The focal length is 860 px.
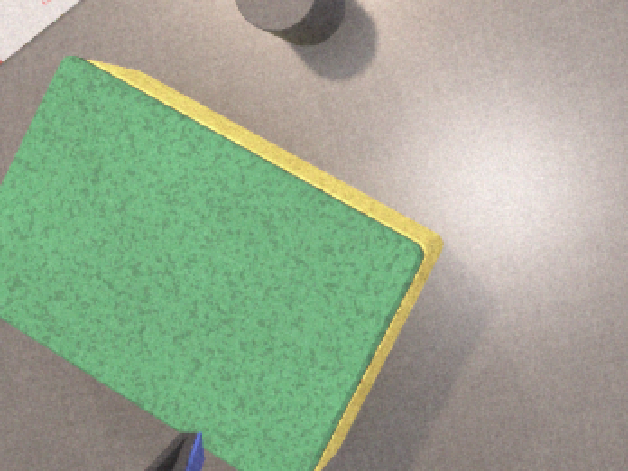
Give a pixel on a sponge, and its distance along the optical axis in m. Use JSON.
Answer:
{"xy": [197, 269], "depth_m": 0.217}

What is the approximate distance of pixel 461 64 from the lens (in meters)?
0.23

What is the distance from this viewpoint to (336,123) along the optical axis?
242 mm

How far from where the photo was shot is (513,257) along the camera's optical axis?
0.23 meters

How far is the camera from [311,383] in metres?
0.21

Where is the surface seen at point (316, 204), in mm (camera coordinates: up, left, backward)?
(7, -1, -207)

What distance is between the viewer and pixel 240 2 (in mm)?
219

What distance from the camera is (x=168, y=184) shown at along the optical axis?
21.8 cm

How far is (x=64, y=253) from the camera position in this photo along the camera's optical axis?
0.746 ft

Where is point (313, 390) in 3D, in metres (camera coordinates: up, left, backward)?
(-0.036, 0.000, -0.210)

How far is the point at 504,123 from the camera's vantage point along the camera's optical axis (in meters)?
0.23
